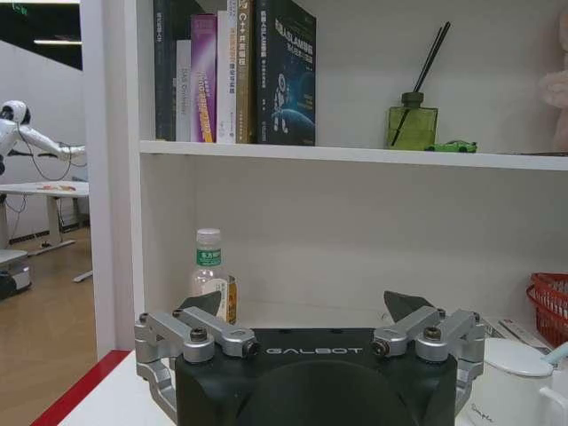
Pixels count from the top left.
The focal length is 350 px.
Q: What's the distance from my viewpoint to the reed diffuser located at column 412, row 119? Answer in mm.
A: 667 mm.
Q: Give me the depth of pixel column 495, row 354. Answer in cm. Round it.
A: 43 cm.
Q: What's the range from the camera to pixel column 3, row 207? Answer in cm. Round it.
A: 316 cm.
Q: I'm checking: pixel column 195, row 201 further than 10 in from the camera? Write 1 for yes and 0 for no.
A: 1
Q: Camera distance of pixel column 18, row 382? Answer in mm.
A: 1635 mm.
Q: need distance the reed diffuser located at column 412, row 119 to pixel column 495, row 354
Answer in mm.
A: 429 mm.
